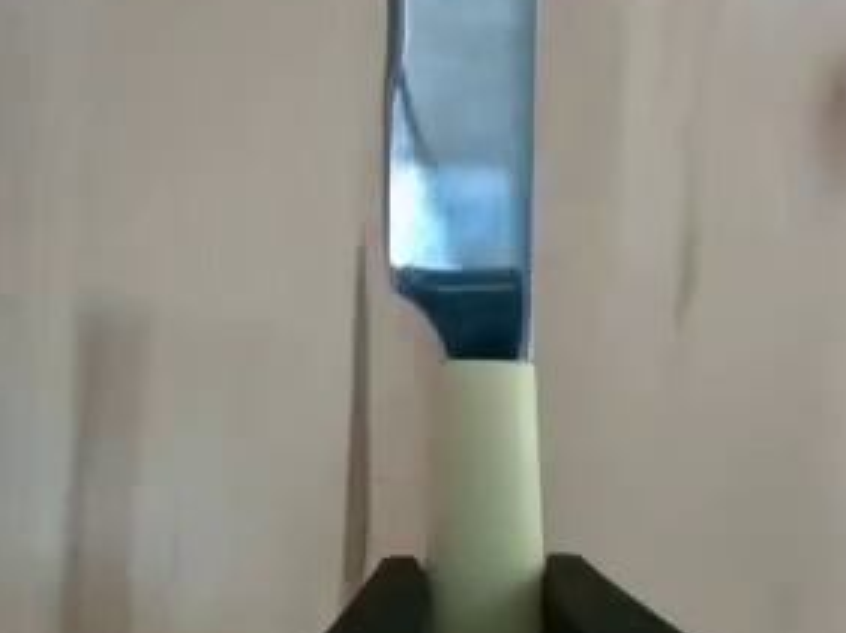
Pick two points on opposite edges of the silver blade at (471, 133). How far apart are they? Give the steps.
Real span ≈ 1.5 cm
Edges: (389, 132), (533, 135)
Span in pixels = √((533 - 389)² + (135 - 132)²) = 144 px
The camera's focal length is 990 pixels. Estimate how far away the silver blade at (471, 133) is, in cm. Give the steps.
Distance from the camera = focal length × real span / span in pixels = 990 × 1.5 / 144 = 10.3 cm
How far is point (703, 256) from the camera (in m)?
0.165
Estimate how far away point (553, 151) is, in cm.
16.4
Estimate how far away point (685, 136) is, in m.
0.166
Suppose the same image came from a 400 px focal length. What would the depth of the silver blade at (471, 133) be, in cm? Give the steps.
Distance from the camera = focal length × real span / span in pixels = 400 × 1.5 / 144 = 4.2 cm
